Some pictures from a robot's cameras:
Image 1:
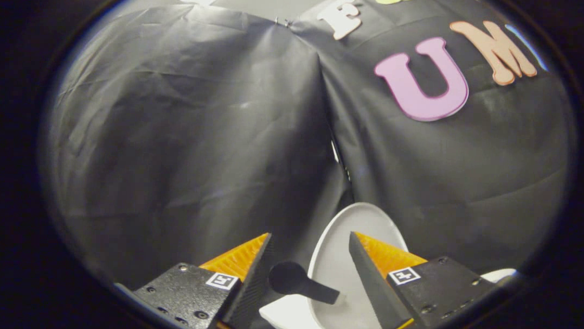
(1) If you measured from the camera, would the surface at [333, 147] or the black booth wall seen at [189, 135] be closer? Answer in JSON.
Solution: {"value": "black booth wall seen at [189, 135]"}
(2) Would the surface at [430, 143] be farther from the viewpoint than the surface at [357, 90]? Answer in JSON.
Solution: {"value": false}
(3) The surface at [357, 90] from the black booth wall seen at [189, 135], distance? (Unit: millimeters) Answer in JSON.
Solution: {"value_mm": 603}
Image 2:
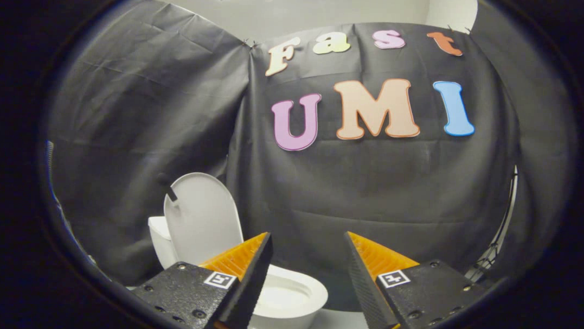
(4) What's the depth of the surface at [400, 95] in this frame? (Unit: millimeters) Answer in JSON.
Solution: {"value_mm": 590}
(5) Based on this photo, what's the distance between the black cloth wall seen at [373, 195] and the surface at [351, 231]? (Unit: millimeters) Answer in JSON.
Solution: {"value_mm": 183}
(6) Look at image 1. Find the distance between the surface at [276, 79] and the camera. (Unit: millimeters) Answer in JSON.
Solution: {"value_mm": 561}
